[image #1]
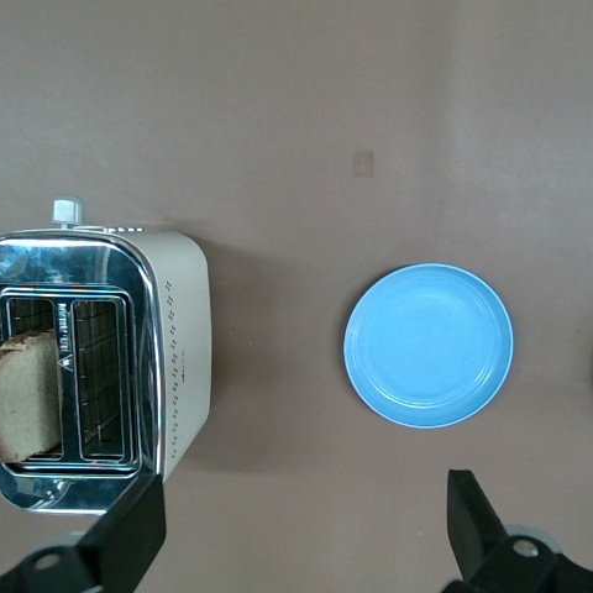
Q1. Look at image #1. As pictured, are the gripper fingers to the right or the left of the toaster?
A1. right

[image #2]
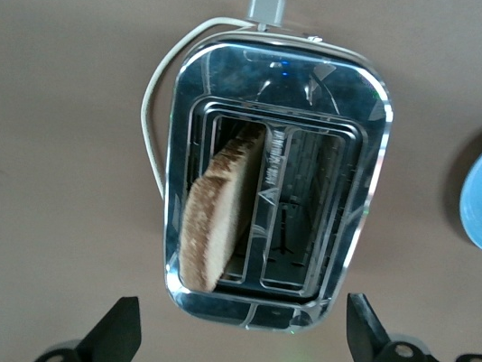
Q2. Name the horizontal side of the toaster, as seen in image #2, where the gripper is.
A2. left

